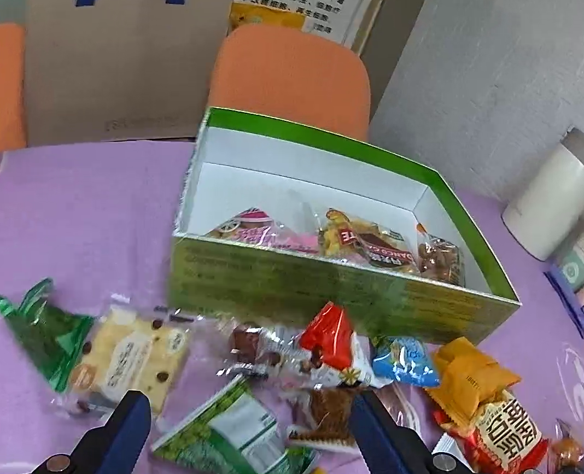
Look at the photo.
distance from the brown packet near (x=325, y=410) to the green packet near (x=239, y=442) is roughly 5.6 cm
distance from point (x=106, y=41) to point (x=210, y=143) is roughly 44.1 cm
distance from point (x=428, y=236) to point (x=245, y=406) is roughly 23.6 cm
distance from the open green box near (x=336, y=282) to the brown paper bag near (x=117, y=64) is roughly 65.0 cm
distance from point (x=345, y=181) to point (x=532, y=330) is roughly 31.1 cm
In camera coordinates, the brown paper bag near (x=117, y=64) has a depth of 56.2 cm.
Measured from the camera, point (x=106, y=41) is 52.1 cm away.
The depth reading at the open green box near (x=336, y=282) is 20.3 cm.
